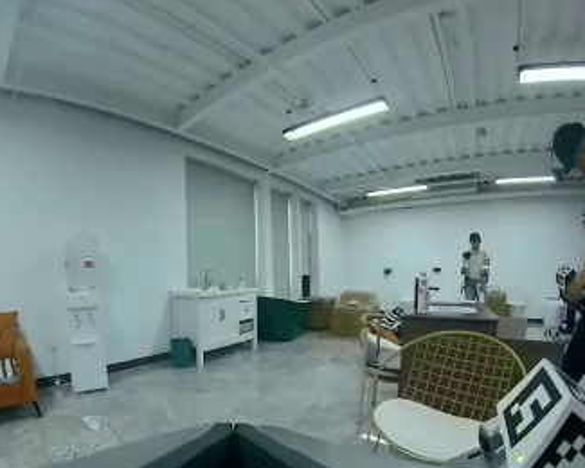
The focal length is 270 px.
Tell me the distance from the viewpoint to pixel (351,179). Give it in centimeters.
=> Looks like 550.1 centimeters.
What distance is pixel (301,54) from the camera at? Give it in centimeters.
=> Depth: 210.5 centimeters.
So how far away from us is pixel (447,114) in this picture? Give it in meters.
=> It's roughly 3.258 meters from the lens.
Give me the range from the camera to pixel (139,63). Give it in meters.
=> Roughly 2.083 meters from the viewpoint.
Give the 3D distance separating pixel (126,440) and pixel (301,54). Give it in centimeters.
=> Just about 298.5 centimeters.
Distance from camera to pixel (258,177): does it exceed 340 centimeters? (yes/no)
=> Yes.
